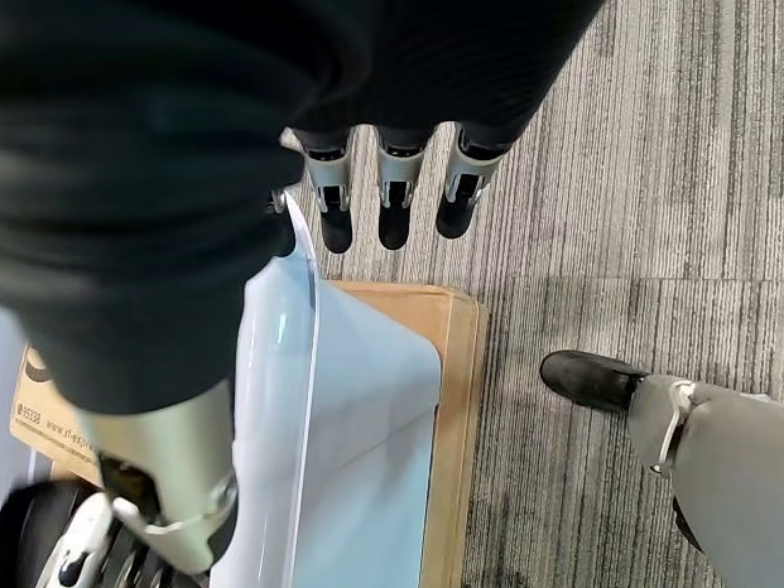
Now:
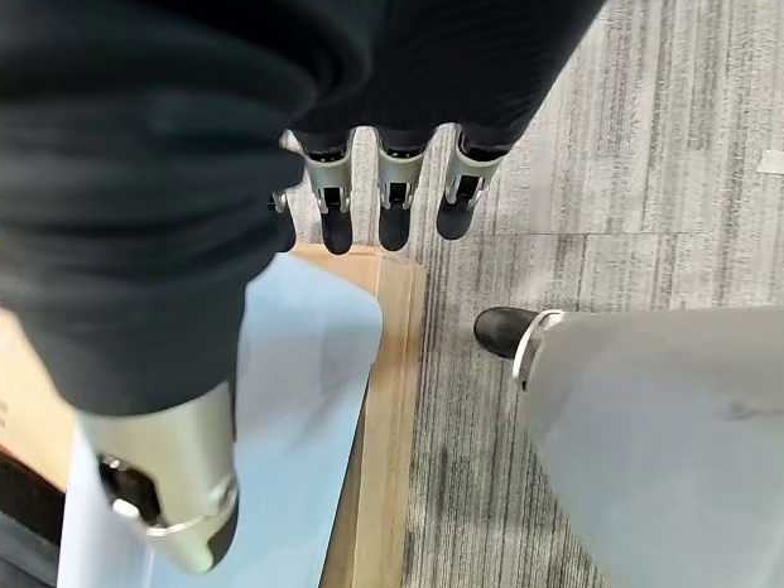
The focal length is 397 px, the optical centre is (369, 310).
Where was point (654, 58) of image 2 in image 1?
[728, 107]
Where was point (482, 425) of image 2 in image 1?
[549, 475]
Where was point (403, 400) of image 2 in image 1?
[465, 441]
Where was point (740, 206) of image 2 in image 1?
out of view
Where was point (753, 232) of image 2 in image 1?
out of view
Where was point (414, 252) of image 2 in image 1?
[478, 292]
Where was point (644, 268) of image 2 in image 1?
[727, 315]
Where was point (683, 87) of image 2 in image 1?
[760, 135]
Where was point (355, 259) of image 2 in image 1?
[426, 296]
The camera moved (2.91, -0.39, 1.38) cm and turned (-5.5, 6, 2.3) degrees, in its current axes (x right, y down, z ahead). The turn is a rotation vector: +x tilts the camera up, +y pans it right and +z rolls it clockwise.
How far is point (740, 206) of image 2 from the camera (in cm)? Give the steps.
Same point in image 1: out of view, so can't triangulate
Estimated depth ≈ 50.1 cm
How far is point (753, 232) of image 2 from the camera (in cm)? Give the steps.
Same point in image 1: out of view, so can't triangulate
Estimated depth ≈ 49.9 cm
